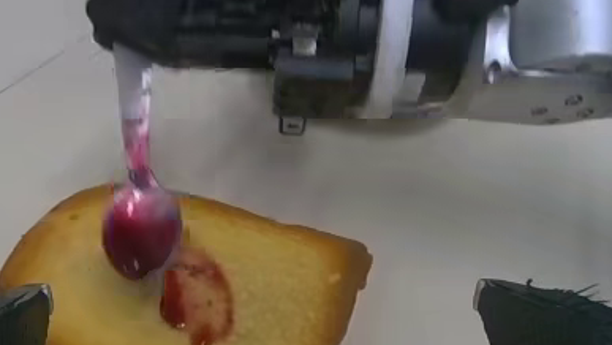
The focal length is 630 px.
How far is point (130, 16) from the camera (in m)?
0.227
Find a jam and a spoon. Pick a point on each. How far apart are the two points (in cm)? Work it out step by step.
Jam: at (195, 307), depth ≈ 23.2 cm
Spoon: at (143, 225), depth ≈ 22.5 cm
Offset in the image plane ≈ 3.5 cm
Depth offset = 23.2 - 22.5 = 0.7 cm
Straight-line distance = √(offset in the image plane² + depth offset²) = √(3.5² + 0.7²) = 3.6 cm
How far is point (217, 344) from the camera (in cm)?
22.2
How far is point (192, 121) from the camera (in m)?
0.359
